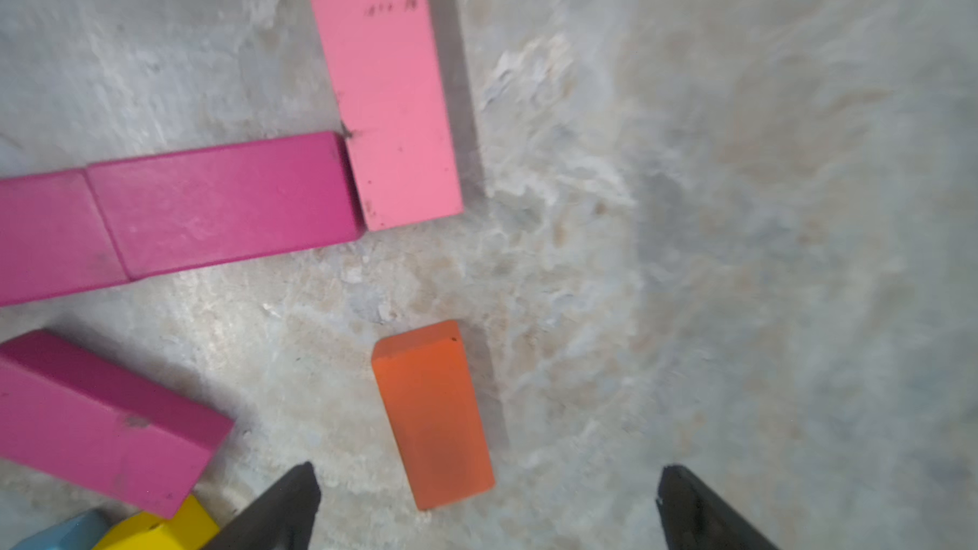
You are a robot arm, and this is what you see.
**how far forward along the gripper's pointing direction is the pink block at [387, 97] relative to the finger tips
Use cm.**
4.2 centimeters

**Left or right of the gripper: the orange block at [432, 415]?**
left

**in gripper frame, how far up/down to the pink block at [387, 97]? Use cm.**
8.5 centimeters up

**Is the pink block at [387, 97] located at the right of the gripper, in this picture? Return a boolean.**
false

